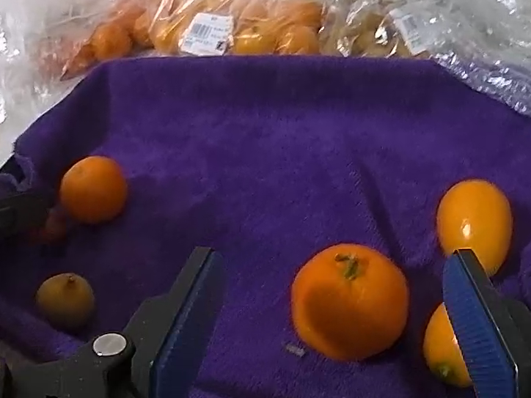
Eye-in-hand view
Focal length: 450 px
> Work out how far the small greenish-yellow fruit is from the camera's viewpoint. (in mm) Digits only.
166
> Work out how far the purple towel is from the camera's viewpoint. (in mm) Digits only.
259
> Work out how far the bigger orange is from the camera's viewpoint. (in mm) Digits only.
144
